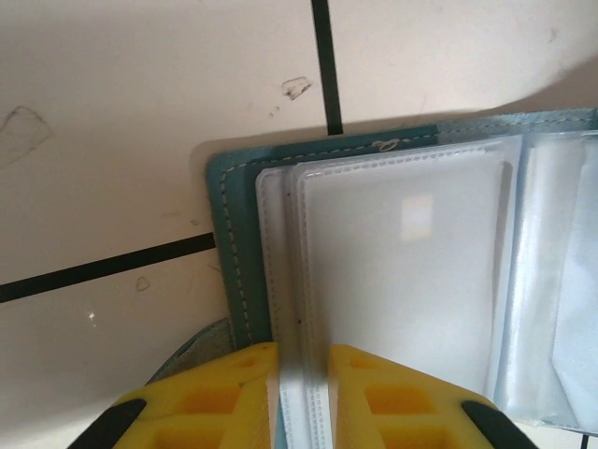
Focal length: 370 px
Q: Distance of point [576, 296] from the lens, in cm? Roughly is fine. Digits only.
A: 11
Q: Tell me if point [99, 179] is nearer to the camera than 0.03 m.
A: no
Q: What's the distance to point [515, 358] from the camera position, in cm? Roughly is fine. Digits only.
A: 11
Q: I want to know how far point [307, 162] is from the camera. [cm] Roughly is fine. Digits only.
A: 8
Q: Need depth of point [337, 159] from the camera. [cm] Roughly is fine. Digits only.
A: 8
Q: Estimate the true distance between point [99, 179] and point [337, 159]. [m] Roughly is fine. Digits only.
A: 0.05
